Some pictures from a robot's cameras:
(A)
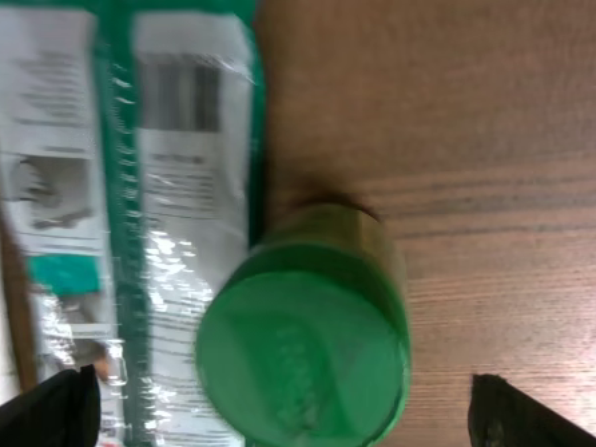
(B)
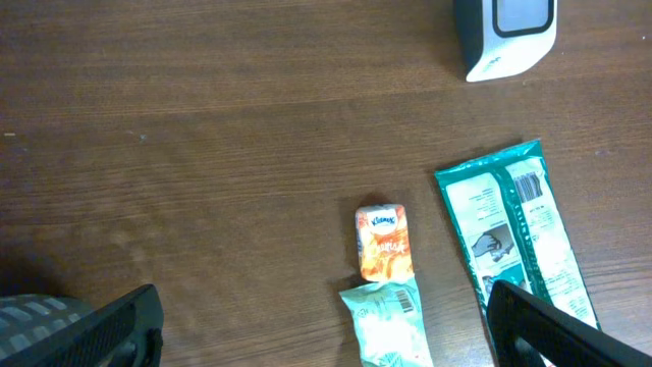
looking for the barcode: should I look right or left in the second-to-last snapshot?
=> left
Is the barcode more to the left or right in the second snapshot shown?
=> right
